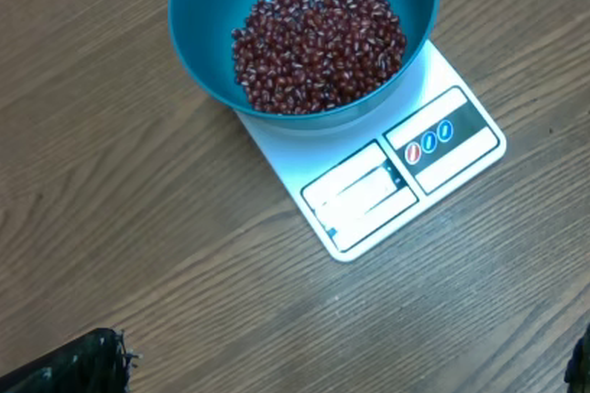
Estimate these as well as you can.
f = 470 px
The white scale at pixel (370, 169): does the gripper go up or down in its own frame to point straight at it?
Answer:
Down.
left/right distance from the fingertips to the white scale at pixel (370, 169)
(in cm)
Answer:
1.2 centimeters right.
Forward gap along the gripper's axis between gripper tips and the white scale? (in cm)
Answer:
Around 24.4 centimeters.
